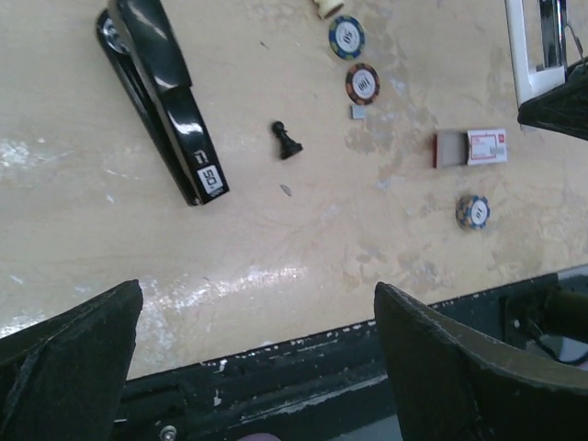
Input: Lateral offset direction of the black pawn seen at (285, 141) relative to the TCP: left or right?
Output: Right
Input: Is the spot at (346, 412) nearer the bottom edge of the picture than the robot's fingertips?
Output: Yes
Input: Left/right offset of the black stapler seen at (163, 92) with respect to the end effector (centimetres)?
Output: Left: 6.4 centimetres
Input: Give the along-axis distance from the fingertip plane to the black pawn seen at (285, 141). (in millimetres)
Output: Around 196 millimetres
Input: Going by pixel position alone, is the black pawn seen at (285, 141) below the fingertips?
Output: No
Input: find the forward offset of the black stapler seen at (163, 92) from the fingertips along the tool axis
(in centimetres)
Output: Around 14.5 centimetres
